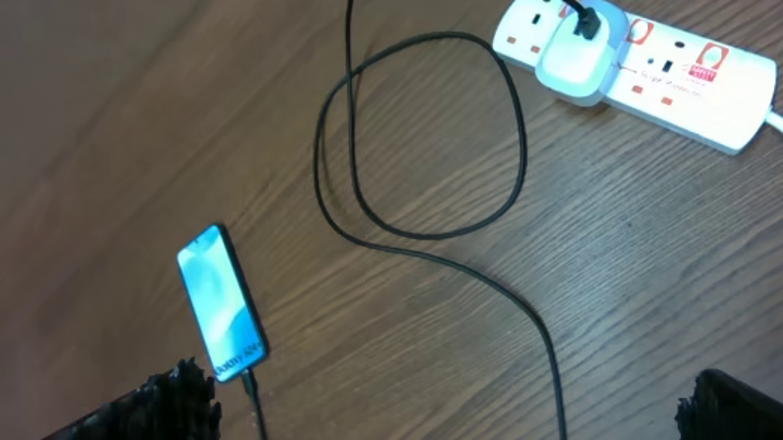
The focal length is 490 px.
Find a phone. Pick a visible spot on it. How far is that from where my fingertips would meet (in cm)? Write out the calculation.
Where the fingertips would meet: at (455, 393), depth ≈ 9.5 cm
Phone: at (236, 343), depth ≈ 49.9 cm
Ahead = object depth − fingertip depth = 49.9 − 9.5 = 40.4 cm
Right of the fingertips ≈ -22.6 cm
Down from the fingertips ≈ 9.8 cm
Straight-line distance = √(ahead² + right² + down²) = √(40.4² + (-22.6)² + 9.8²) = 47.3 cm
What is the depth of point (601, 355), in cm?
36.4
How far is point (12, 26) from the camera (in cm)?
51.4
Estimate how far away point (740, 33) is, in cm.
34.7
